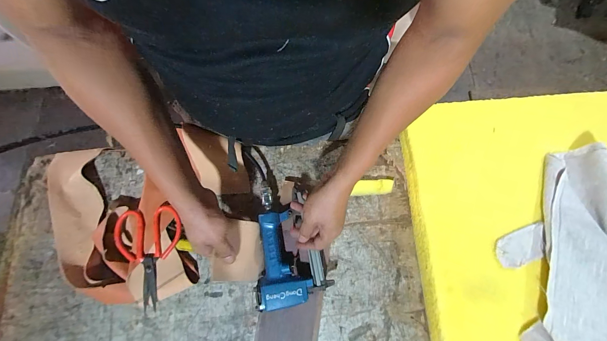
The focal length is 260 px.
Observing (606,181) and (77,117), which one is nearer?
(606,181)

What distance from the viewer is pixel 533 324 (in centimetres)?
41.2

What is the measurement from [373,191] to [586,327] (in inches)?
14.42

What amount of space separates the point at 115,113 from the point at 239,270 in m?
0.299

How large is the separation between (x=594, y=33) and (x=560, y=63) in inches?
10.67

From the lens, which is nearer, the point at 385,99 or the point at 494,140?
the point at 385,99

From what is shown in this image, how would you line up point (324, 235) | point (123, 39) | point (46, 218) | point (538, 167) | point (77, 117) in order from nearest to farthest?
1. point (123, 39)
2. point (324, 235)
3. point (538, 167)
4. point (46, 218)
5. point (77, 117)

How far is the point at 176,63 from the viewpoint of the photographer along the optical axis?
240 millimetres

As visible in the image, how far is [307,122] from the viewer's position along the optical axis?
13.89 inches

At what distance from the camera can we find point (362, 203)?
1.762 ft

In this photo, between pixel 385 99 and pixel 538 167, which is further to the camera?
pixel 538 167

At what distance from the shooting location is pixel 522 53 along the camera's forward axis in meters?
1.358

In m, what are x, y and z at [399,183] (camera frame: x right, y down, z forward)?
(0.201, 0.027, 0.543)

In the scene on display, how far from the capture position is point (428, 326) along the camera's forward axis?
0.469 meters

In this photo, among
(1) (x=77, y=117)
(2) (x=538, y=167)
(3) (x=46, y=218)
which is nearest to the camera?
(2) (x=538, y=167)

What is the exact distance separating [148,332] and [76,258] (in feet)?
0.651

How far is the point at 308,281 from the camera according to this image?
0.457m

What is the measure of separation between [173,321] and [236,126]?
0.418m

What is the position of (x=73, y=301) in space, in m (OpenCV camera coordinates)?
(-0.452, 0.258, 0.507)

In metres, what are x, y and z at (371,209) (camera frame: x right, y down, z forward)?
(0.141, 0.080, 0.534)

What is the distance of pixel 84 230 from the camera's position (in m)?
0.523

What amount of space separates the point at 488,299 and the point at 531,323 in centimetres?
6.2

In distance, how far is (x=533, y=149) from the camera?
0.502m
